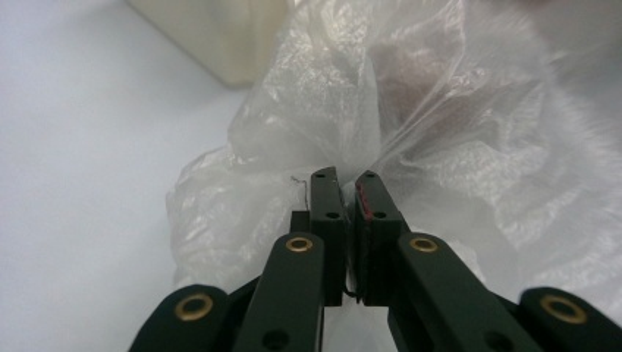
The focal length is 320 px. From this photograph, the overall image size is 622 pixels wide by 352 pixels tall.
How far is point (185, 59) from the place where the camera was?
21.8 cm

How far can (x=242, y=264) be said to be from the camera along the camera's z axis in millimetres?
123

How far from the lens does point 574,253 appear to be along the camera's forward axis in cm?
13.8

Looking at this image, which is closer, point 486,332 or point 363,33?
point 486,332

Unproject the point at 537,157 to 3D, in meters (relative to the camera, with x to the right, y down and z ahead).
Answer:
(0.127, -0.010, 0.177)

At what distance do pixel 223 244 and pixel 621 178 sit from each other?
0.681 ft

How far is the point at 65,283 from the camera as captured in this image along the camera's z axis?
13.7 cm

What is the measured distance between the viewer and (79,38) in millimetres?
226

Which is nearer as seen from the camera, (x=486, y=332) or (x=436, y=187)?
(x=486, y=332)

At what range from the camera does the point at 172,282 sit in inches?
5.24

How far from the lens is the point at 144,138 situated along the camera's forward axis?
181mm

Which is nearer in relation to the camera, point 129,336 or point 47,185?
point 129,336

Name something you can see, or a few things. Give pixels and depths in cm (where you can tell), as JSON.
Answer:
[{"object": "bin", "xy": [213, 35], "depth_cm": 16.9}, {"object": "film", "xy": [411, 123]}]

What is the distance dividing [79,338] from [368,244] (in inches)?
4.99

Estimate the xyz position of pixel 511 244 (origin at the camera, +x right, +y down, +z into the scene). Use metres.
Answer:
(0.087, 0.029, 0.137)

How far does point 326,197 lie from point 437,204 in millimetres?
83

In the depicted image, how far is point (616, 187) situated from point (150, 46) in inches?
11.74

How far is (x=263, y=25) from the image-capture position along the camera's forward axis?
15.7 cm
